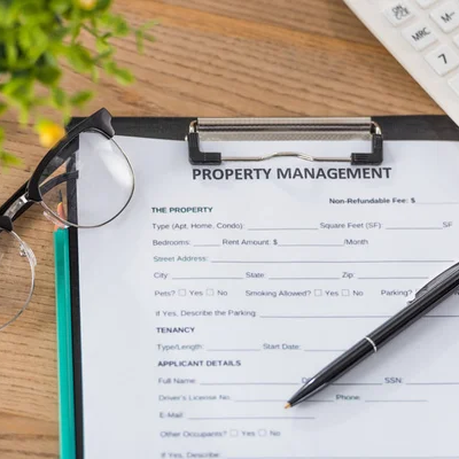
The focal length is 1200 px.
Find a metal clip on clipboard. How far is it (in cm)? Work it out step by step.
Pixel: (285, 133)
Endpoints: (188, 138), (381, 138)
Size in pixels = 381 - 188 = 193 px
Actual size ~ 10.2 cm
Distance from the camera = focal length * actual size / size in pixels = 1200 * 10.2 / 193 = 63.4 cm
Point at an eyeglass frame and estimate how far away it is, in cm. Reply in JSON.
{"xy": [16, 211], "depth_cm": 61.3}
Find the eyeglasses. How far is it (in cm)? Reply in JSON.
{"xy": [8, 249], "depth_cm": 60.9}
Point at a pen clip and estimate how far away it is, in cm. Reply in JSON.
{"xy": [440, 278], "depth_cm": 61.1}
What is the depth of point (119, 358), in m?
0.596
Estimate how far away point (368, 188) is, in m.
0.626
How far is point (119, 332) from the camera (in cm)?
59.9
